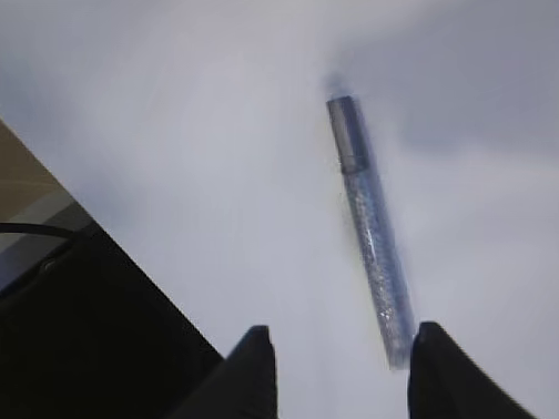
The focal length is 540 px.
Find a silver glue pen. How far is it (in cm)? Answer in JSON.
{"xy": [389, 295], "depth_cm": 25.2}
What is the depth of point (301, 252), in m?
0.267
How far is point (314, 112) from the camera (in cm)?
25.1
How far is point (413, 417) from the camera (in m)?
0.114
